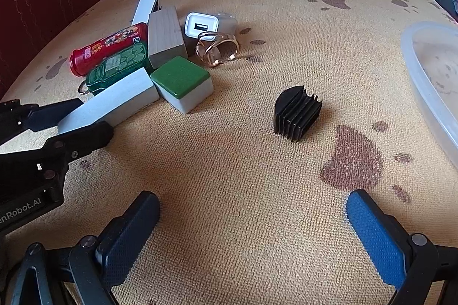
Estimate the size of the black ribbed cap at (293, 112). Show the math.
Real size ≈ 2.9 cm
Edge pixels: (278, 134), (307, 94)
Size in pixels = sqrt((307 - 278)^2 + (134 - 94)^2) = 49 px
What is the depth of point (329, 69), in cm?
17.2
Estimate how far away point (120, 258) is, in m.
0.064
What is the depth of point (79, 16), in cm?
34.6
